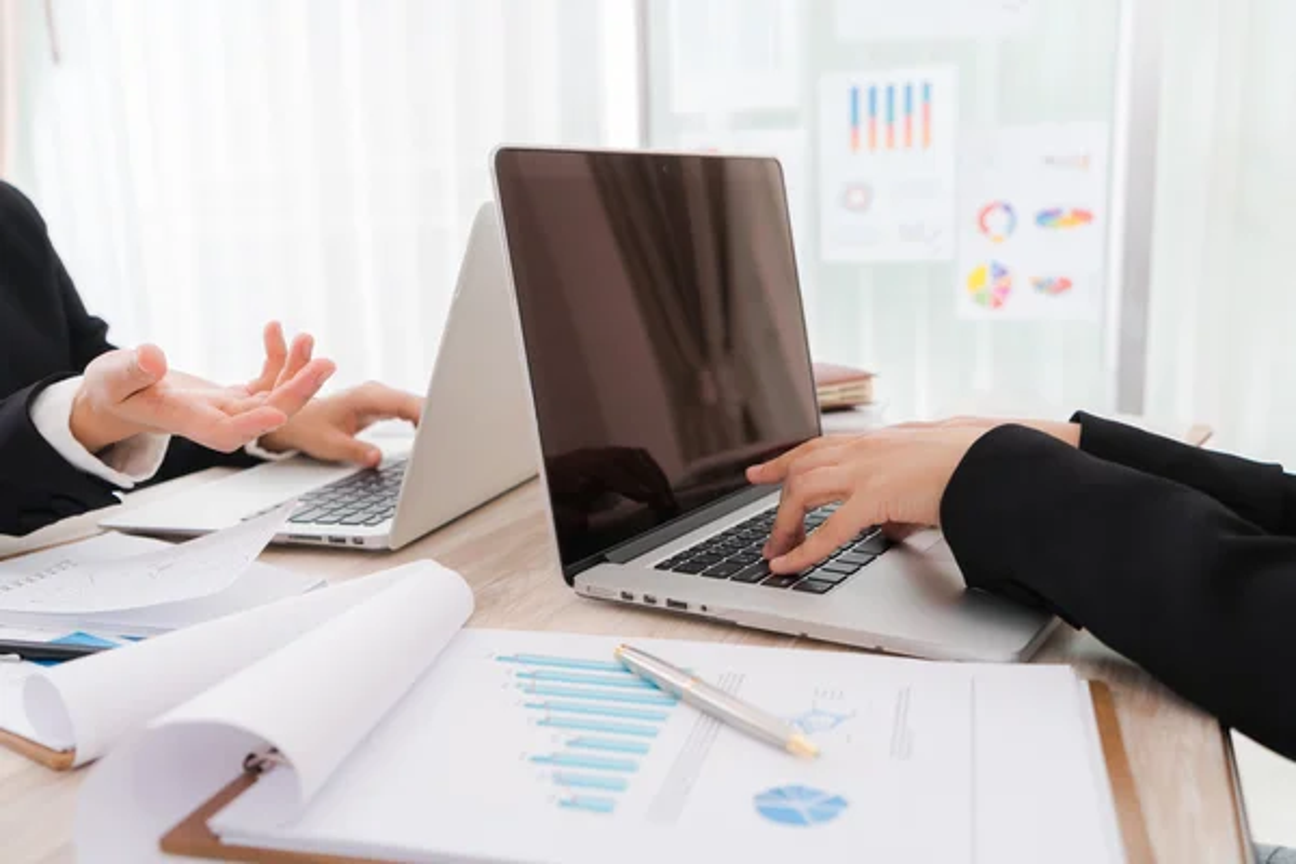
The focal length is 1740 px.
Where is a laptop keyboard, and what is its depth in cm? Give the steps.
Position in the image: (754, 567)
Endpoints: (655, 567), (888, 547)
Span in pixels = sqrt((888 - 655)**2 + (567 - 547)**2) = 234 px
True span ~ 13.4 cm
Depth = focal length * true span / span in pixels = 1740 * 13.4 / 234 = 99.6 cm
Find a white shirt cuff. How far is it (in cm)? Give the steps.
Position in the image: (78, 456)
Endpoints: (33, 405), (154, 474)
Span in pixels = sqrt((154 - 33)**2 + (474 - 405)**2) = 139 px
True span ~ 8.5 cm
Depth = focal length * true span / span in pixels = 1740 * 8.5 / 139 = 106.4 cm
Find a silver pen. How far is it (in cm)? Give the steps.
Position in the image: (716, 703)
Endpoints: (616, 651), (817, 754)
Span in pixels = sqrt((817 - 616)**2 + (754 - 651)**2) = 226 px
True span ~ 10.2 cm
Depth = focal length * true span / span in pixels = 1740 * 10.2 / 226 = 78.5 cm
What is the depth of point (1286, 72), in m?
2.067
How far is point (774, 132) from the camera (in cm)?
233.7
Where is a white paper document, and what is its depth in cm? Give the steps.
Position in the image: (1033, 223)
Endpoints: (1022, 318), (1046, 124)
Span in pixels = sqrt((1046 - 1022)**2 + (318 - 124)**2) = 195 px
True span ~ 25.0 cm
Depth = focal length * true span / span in pixels = 1740 * 25.0 / 195 = 223.1 cm
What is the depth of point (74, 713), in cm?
77.1
